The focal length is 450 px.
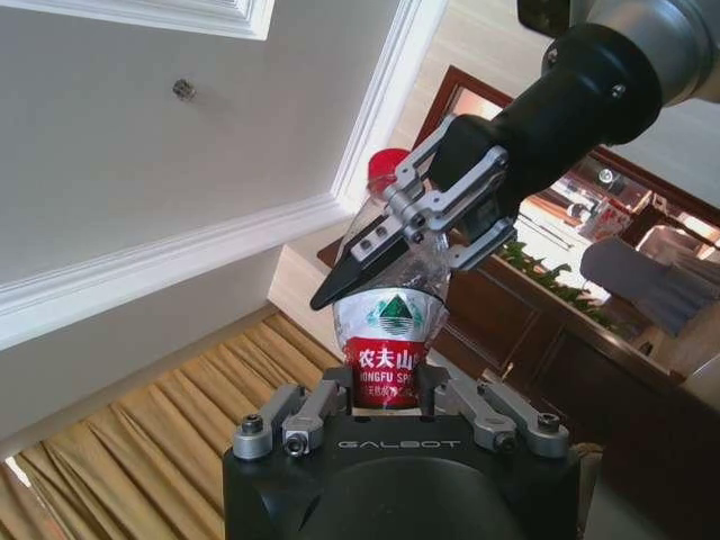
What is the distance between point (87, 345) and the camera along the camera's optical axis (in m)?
1.761

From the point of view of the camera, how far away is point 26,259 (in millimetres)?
1595

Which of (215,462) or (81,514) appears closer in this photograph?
(81,514)

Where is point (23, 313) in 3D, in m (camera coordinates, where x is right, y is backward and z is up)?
(-1.212, -1.569, -0.132)

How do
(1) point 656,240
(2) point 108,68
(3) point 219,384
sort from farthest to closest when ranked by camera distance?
1. (3) point 219,384
2. (1) point 656,240
3. (2) point 108,68

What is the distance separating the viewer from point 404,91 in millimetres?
2647

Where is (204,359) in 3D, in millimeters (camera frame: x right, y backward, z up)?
(-975, -2727, -513)

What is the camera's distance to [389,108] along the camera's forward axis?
2.722 metres

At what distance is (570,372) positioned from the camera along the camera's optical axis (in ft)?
7.084

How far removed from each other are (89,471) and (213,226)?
1.285 meters

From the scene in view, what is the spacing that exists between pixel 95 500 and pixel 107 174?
1418 millimetres

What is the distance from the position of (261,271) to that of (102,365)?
911 mm

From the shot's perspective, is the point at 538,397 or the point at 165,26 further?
the point at 538,397

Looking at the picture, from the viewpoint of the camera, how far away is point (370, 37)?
2.363 meters

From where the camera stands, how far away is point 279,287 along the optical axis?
264.6cm

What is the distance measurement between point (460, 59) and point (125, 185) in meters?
1.855

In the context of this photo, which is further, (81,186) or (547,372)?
(547,372)

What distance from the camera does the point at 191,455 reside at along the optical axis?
2255mm

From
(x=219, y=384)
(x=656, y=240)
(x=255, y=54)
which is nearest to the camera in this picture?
(x=255, y=54)

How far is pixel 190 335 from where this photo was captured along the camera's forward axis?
234.4 centimetres

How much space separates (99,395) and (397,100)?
2.298 meters

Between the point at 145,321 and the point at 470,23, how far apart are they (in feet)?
7.367

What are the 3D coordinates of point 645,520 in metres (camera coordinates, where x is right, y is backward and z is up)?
(1.156, -1.797, -0.997)
